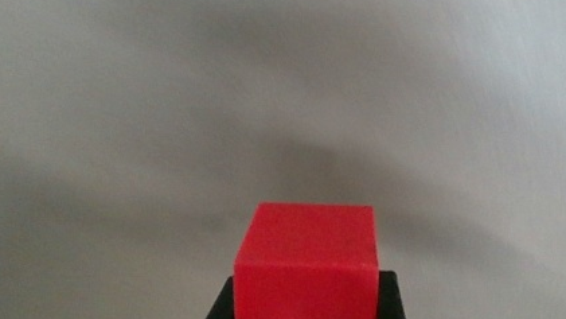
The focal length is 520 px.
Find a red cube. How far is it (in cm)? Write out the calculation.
Position in the image: (307, 271)
Edges: (235, 291), (377, 296)
Span in the image = sqrt((377 - 235)^2 + (296 - 291)^2) = 142 px
Actual span: about 3.5 cm
Depth = focal length * actual span / span in the image = 520 * 3.5 / 142 = 12.8 cm
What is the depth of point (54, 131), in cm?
21.8
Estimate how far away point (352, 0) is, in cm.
19.4
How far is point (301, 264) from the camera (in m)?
0.125
